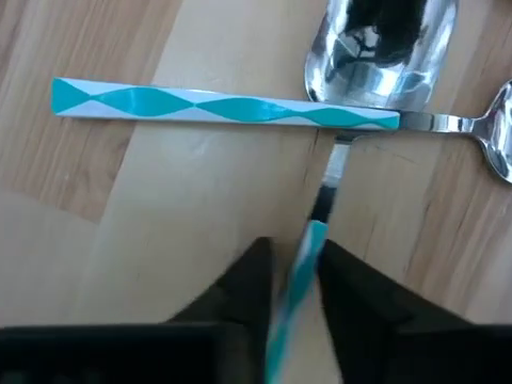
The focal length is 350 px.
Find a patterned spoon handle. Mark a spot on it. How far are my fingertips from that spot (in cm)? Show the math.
Where the fingertips would meet: pixel (295, 255), depth ≈ 11.0 cm
Patterned spoon handle: pixel (83, 99), depth ≈ 9.5 cm
Forward = object depth - fingertip depth = 9.5 - 11.0 = -1.5 cm
Right of the fingertips ≈ -6.0 cm
Down from the fingertips ≈ -4.6 cm
Total distance = √(forward² + right² + down²) = √((-1.5)² + (-6.0)² + (-4.6)²) = 7.7 cm
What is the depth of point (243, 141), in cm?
10.1
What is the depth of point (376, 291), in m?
0.07
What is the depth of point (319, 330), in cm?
10.6
